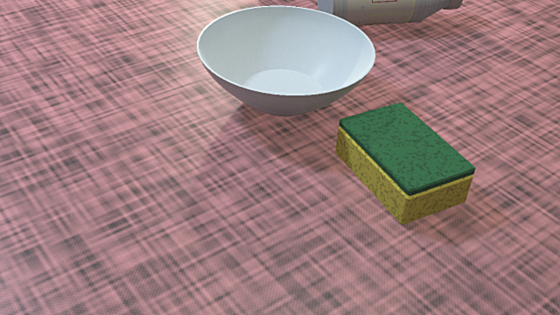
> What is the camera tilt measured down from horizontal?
~39°
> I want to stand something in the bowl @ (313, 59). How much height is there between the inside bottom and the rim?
~43 mm
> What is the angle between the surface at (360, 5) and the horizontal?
~76°
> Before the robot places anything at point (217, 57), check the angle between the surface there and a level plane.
~49°
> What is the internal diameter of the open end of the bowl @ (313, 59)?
~140 mm
